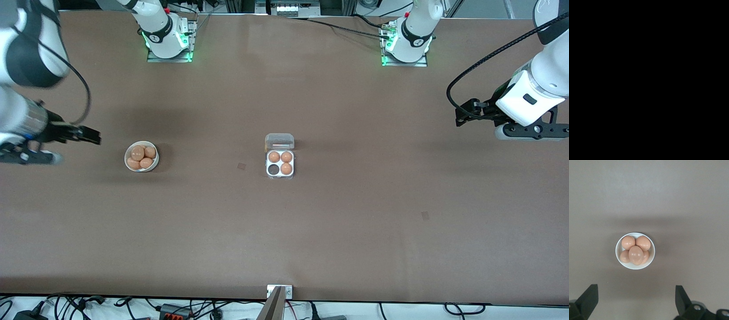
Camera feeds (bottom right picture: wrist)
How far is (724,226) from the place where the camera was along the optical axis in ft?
1.421

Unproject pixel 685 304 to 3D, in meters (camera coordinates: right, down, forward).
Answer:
(0.031, 0.056, 0.114)

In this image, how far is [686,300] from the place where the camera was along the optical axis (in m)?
0.116

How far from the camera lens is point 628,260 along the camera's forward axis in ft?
1.308

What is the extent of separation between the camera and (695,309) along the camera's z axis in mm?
102

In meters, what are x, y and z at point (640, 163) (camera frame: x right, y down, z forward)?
(-0.023, -0.216, 0.371)

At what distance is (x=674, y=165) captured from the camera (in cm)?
37.6

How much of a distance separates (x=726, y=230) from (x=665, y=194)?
23.7 cm

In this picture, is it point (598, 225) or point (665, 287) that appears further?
point (665, 287)

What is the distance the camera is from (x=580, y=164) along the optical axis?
14.36 inches

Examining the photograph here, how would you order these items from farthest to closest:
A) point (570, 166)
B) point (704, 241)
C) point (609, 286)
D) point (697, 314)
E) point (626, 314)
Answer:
point (626, 314) > point (609, 286) > point (704, 241) > point (570, 166) > point (697, 314)

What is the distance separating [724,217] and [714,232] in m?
0.056

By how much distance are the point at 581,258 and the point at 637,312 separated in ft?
0.985

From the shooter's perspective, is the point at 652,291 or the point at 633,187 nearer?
the point at 633,187

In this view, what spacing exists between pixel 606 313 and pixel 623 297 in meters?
0.104

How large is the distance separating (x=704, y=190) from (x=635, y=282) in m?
0.383

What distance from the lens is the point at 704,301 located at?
0.516 m

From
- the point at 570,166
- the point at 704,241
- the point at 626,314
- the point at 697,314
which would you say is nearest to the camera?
the point at 697,314

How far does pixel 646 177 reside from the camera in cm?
38.2

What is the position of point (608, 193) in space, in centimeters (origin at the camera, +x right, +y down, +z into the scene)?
(-12.2, -13.8, 38.9)

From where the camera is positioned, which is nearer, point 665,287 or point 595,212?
point 595,212

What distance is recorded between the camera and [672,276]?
478 millimetres

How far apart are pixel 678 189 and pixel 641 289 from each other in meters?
0.365
